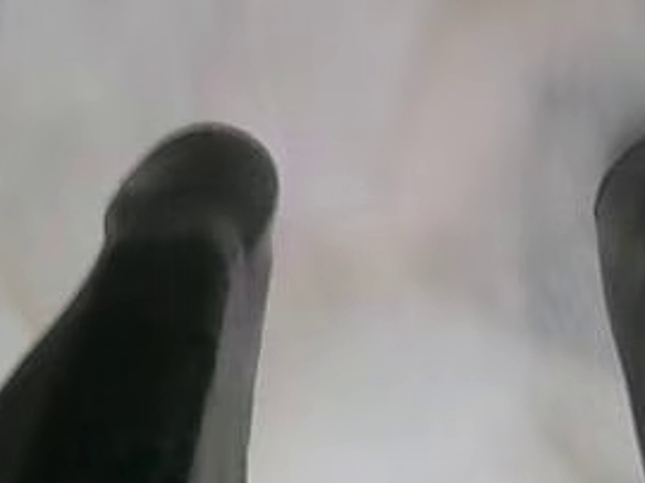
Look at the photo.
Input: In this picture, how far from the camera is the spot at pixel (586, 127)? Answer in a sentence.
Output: I'd estimate 0.620 metres.
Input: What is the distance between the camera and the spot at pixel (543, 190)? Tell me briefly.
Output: About 0.639 metres.
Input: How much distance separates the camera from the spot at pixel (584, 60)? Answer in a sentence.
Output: It's about 0.607 metres away.
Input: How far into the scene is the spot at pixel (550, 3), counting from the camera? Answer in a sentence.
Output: I'd estimate 0.600 metres.
